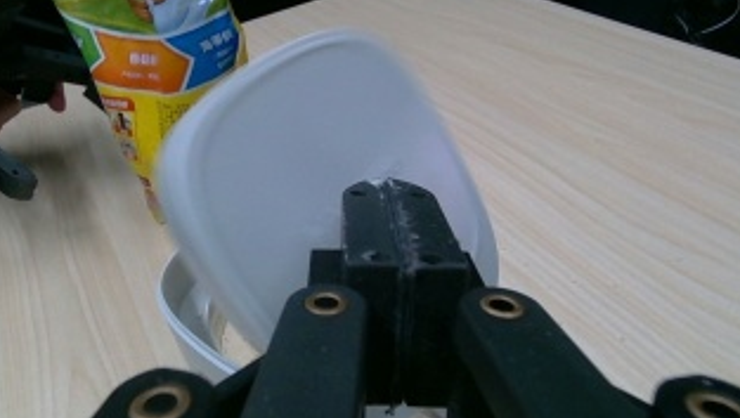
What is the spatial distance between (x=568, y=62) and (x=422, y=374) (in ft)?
1.420

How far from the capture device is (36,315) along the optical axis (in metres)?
0.277

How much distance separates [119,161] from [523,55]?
35.8 centimetres

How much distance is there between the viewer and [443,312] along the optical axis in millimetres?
80

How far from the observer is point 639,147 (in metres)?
0.357

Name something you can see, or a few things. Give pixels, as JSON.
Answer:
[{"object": "lid", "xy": [306, 171]}, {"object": "tub", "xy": [187, 324]}]

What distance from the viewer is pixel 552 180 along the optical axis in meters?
0.336

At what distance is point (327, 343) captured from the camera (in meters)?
0.064

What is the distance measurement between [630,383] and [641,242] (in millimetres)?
91

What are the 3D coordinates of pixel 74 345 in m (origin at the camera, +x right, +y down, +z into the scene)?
(-0.154, 0.072, 0.261)

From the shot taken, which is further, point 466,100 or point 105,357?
point 466,100

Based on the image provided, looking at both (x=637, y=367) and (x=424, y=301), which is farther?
(x=637, y=367)

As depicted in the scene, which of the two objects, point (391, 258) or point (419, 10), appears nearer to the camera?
point (391, 258)

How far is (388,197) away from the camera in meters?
0.108

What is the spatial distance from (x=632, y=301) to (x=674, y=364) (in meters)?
0.035

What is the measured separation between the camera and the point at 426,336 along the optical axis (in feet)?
0.263

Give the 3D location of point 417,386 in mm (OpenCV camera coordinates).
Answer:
(7, 27, 82)

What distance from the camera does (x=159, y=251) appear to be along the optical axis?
0.308 m
